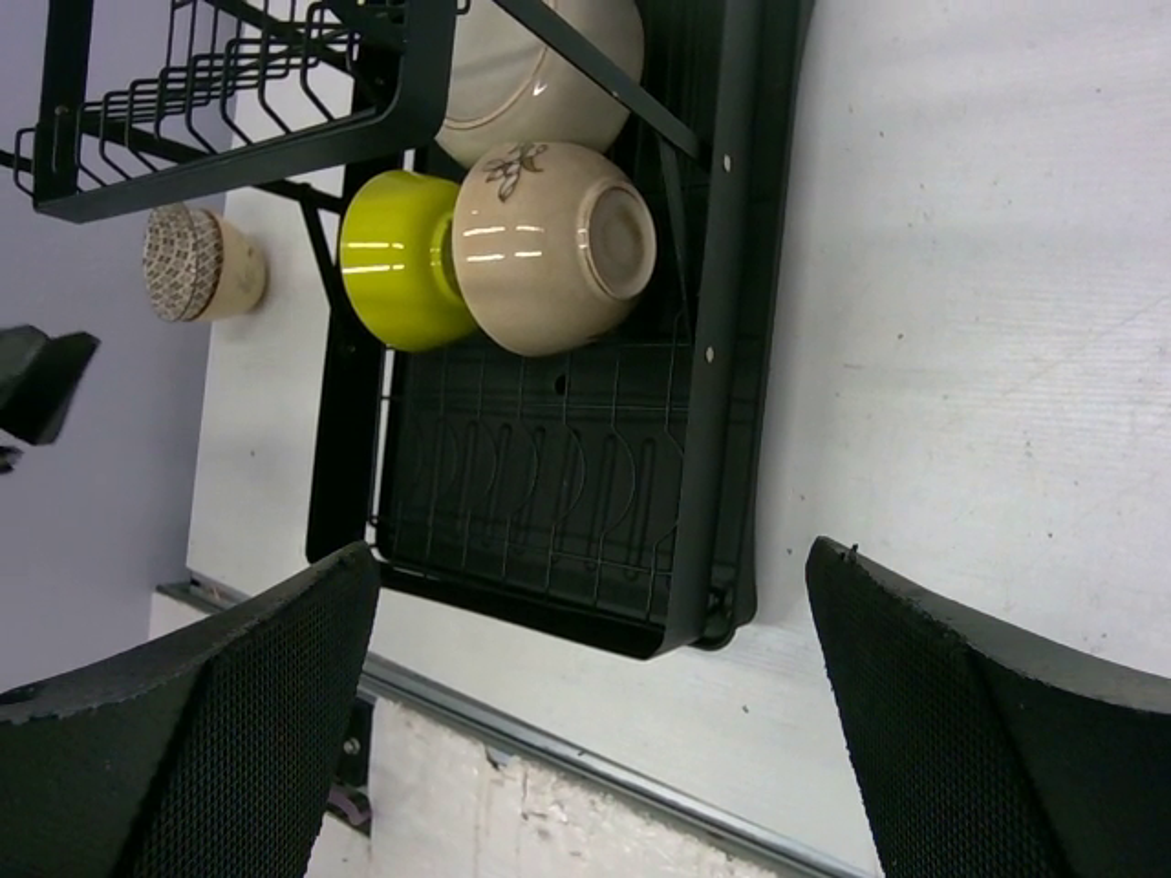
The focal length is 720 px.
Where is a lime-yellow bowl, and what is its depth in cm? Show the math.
Pixel: (396, 227)
Edges: (391, 172), (415, 352)
Size in pixels = √((415 - 391)² + (352 - 172)²) = 182 px
Real size ≈ 10.5 cm
Depth = focal length · real size / size in pixels = 720 · 10.5 / 182 = 41.5 cm
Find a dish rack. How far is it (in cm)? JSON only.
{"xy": [568, 494], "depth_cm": 46.9}
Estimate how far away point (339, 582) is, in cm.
12.6
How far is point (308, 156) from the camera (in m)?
0.225
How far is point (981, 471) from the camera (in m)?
0.359
